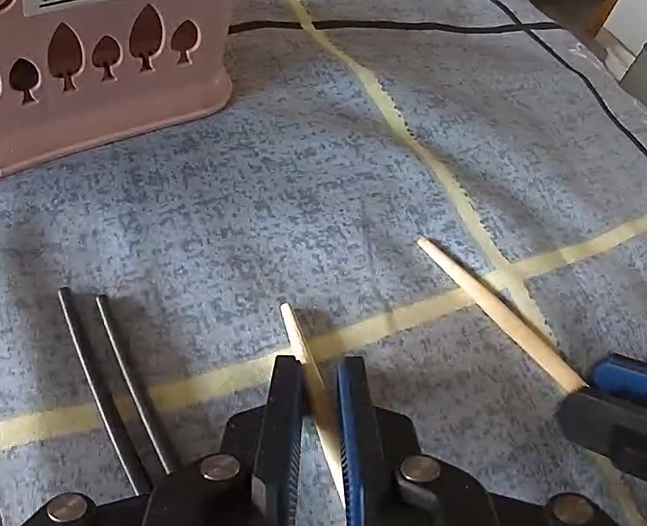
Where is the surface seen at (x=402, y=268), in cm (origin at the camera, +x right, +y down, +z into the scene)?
(2.5, 0.2, 15.6)

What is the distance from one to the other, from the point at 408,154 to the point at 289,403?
0.386ft

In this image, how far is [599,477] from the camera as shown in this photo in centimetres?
13.1

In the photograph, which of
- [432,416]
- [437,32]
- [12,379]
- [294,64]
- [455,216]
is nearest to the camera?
[12,379]

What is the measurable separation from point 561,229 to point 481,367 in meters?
0.080

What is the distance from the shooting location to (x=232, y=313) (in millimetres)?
136

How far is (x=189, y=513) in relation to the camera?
0.069 m

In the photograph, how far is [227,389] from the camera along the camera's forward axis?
0.123 m

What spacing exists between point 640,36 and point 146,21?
111.63 inches

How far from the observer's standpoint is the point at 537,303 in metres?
0.162

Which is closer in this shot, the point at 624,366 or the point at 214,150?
the point at 624,366

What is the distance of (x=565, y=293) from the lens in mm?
168

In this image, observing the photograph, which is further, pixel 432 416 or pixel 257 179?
pixel 257 179

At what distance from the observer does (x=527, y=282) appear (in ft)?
0.545

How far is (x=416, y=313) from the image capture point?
5.86 inches

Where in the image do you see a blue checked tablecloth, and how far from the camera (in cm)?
(491,131), 20.4 cm

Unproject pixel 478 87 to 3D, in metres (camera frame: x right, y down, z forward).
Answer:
(0.077, -0.087, 0.228)

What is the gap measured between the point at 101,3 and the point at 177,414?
11.8 centimetres
